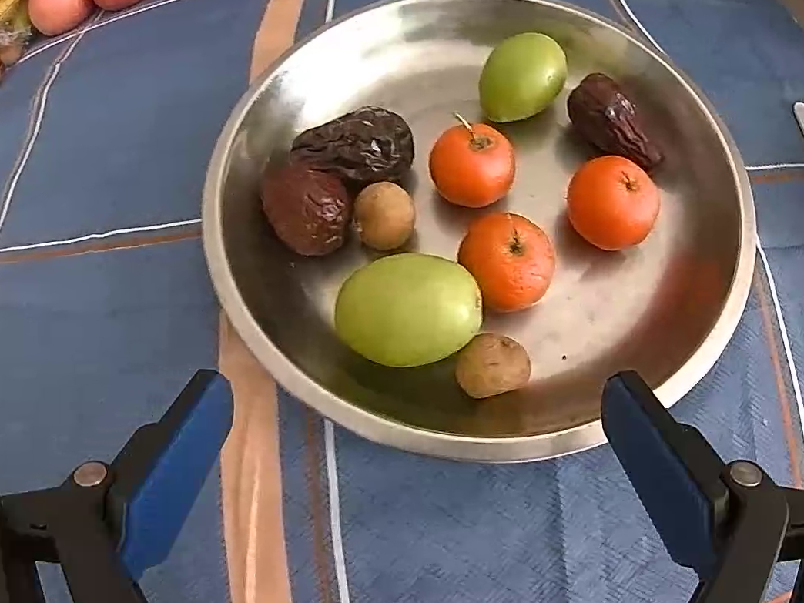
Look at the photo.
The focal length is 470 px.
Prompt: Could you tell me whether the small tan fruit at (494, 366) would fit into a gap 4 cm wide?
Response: Yes.

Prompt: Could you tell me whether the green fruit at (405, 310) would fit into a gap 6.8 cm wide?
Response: Yes.

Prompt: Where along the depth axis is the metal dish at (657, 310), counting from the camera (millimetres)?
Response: About 168 mm.

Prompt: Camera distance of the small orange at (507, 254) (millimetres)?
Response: About 159 mm.

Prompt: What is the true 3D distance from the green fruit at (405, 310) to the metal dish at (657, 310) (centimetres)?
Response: About 10.1 cm.

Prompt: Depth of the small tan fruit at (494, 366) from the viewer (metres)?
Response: About 0.149 m.

